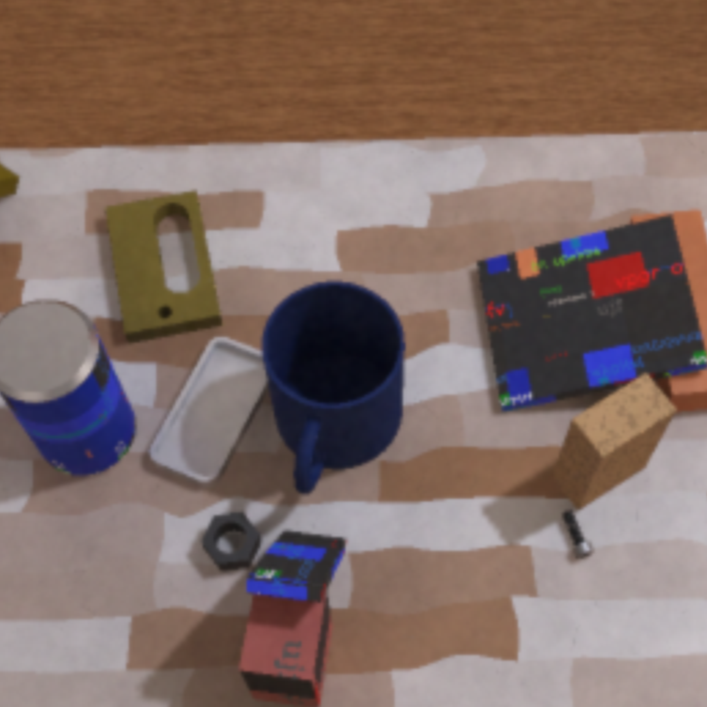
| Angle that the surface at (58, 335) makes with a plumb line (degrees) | 90° |
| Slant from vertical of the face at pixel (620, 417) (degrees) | 90° |
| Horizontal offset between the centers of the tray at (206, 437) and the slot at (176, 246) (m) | 0.126 m |
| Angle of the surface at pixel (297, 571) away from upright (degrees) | 32° |
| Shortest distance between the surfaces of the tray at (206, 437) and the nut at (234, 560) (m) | 0.026 m |
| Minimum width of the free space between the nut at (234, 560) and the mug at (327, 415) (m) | 0.037 m |
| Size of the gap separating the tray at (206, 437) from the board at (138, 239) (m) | 0.014 m |
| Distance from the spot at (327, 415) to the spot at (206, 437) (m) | 0.120 m |
